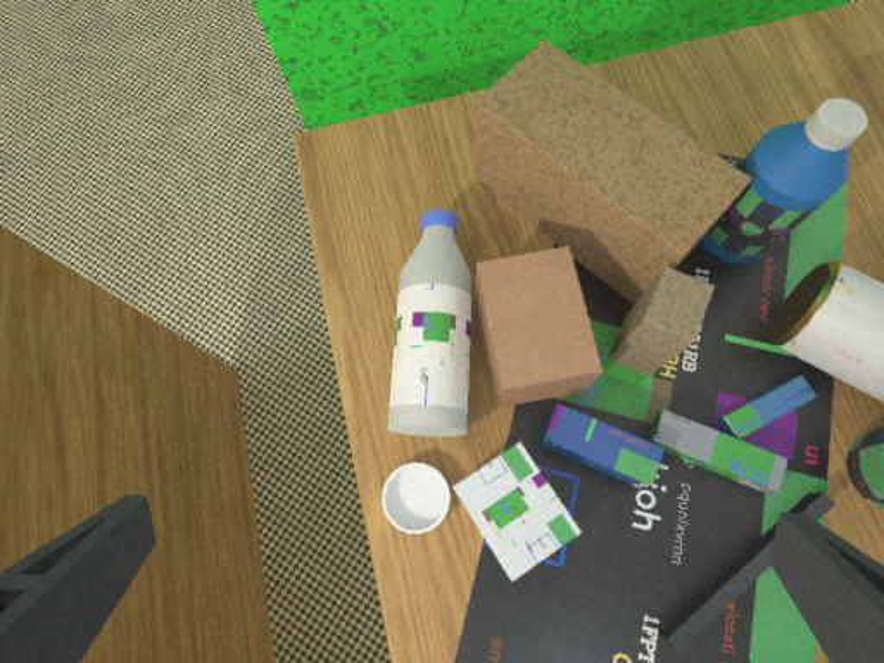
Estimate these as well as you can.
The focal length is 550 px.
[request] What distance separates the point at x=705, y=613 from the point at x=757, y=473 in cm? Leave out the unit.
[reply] 10.5
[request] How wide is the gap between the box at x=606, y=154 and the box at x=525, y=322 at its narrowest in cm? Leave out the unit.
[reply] 2.9
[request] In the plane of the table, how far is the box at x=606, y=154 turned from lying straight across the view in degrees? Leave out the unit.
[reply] 44
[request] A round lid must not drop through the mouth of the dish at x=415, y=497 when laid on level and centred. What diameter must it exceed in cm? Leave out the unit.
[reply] 4.7
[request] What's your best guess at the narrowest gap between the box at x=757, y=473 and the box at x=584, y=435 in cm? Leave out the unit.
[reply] 0.5
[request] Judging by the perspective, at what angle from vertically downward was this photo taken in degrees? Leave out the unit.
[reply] 18
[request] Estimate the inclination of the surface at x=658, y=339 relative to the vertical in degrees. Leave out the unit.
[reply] 0
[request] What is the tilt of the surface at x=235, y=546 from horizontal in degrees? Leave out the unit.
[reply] 90
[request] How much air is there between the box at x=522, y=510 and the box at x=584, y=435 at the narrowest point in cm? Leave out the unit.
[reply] 1.8
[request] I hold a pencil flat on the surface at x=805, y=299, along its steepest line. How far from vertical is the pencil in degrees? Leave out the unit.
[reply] 0
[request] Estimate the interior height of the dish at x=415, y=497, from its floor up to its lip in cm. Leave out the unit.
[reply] 1.1
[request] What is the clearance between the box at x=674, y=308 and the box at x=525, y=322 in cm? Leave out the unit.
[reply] 2.6
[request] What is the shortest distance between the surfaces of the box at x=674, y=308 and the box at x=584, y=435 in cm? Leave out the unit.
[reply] 5.7
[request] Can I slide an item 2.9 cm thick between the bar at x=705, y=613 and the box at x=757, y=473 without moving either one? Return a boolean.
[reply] false
